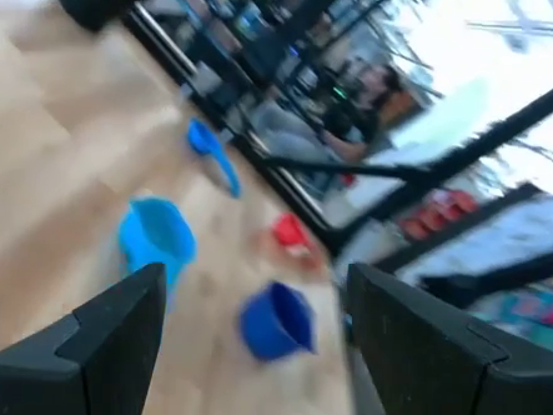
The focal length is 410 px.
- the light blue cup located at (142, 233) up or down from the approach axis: down
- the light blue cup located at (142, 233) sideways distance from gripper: left: 7.5cm
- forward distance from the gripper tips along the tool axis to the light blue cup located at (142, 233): 19.7cm
